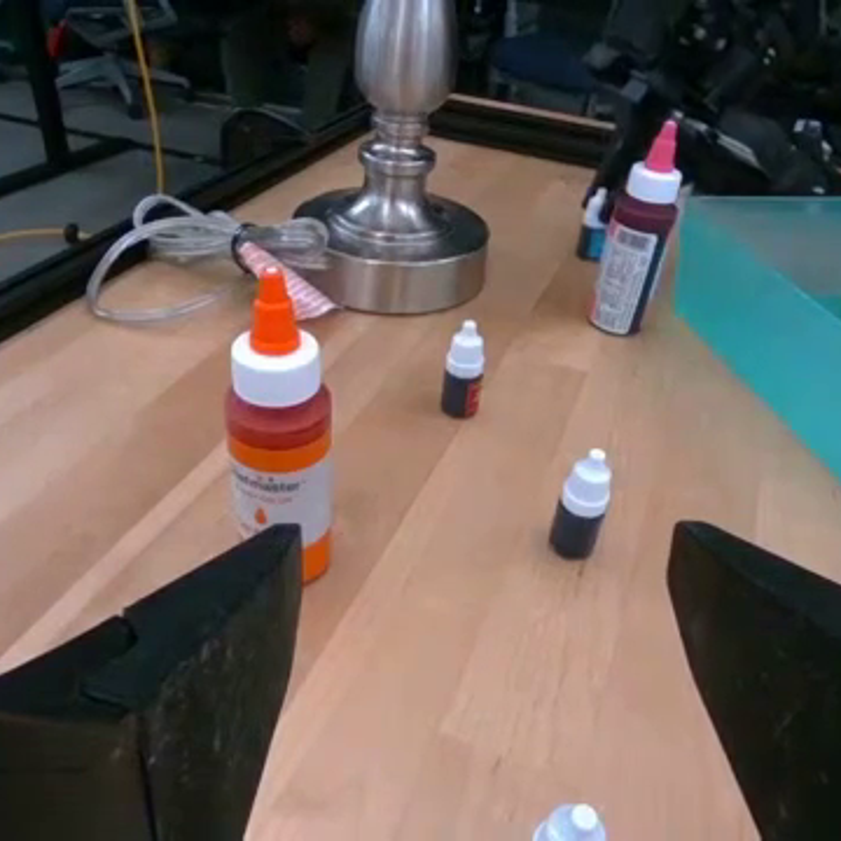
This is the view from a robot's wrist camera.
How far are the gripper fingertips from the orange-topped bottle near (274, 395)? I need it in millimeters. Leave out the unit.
138
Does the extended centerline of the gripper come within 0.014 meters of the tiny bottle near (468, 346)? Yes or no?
No.
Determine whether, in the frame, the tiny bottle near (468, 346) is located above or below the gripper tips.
Above.
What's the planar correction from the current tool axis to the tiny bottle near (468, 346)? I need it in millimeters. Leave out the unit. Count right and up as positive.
9, -30
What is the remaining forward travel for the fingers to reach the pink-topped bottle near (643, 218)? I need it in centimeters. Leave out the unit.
33.2
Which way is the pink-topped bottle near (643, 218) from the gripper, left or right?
right
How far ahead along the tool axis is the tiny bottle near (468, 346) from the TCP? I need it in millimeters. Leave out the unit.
253
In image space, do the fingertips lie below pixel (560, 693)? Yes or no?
No.
